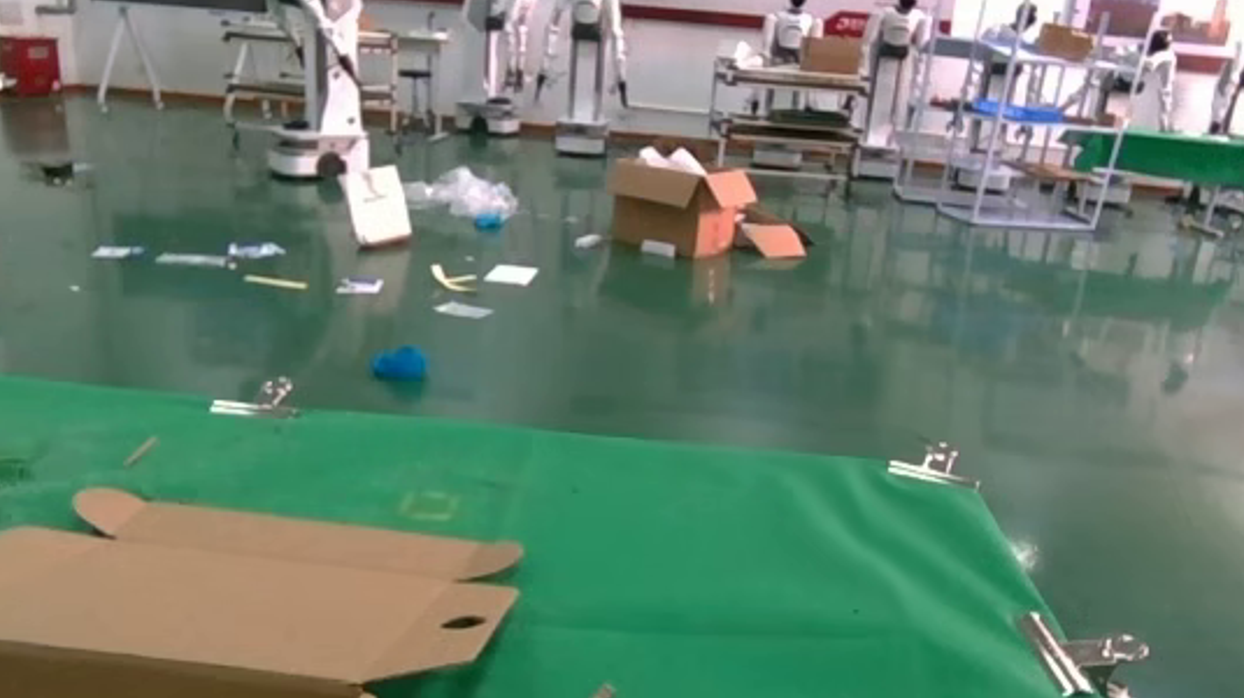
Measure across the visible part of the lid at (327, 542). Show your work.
Actual span ≈ 29.8 cm
Endpoints: (76, 509), (509, 567)
Span in pixels = √((509 − 76)² + (567 − 509)²) = 437 px
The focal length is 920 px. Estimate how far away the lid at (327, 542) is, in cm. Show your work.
Depth = focal length × actual span ÷ span in pixels = 920 × 29.8 ÷ 437 = 62.7 cm
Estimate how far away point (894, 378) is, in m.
3.213
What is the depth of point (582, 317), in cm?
349.9
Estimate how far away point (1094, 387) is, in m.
3.214
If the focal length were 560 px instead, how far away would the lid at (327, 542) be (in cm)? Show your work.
Depth = focal length × actual span ÷ span in pixels = 560 × 29.8 ÷ 437 = 38.2 cm
